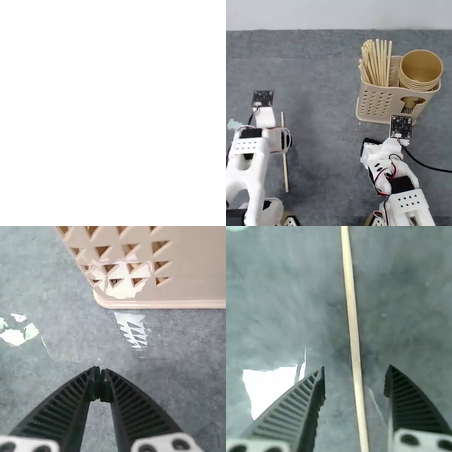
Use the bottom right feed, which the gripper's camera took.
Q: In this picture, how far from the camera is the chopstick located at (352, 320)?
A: Roughly 14.2 centimeters
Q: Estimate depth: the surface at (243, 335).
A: Roughly 14.4 centimeters
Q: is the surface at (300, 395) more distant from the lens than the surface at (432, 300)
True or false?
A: False
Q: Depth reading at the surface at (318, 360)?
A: Roughly 14.7 centimeters
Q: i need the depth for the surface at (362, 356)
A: Roughly 14.6 centimeters
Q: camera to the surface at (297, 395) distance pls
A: Roughly 10.1 centimeters
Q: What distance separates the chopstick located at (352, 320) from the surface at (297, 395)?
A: Roughly 6.4 centimeters
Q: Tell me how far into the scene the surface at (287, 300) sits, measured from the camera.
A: Roughly 14.1 centimeters
